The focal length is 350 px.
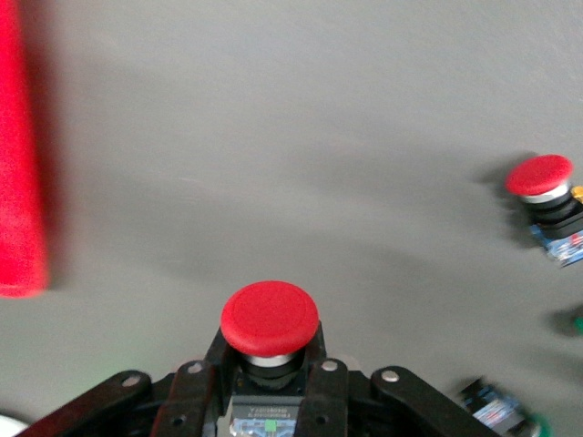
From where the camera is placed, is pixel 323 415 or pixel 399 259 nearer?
pixel 323 415

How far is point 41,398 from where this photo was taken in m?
0.452

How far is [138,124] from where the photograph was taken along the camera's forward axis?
278 mm

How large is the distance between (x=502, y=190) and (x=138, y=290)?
34.0 cm

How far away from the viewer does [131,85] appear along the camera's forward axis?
265 millimetres

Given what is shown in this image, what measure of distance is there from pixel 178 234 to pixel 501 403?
34.0 cm

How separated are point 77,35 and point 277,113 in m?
0.155

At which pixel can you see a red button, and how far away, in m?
(271, 317), 0.137 m

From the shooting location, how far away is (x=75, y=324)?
387 millimetres

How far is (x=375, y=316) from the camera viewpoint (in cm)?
33.2

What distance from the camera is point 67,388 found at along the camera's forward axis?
438mm

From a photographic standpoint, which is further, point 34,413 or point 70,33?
point 34,413

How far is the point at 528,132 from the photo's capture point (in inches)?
9.72

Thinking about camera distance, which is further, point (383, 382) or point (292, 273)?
point (292, 273)

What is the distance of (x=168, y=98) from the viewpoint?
267mm

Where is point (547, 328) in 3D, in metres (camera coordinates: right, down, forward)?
(0.226, 0.095, 0.313)

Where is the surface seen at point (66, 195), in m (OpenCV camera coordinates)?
(-0.205, -0.024, 0.315)

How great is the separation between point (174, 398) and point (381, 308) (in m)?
0.258
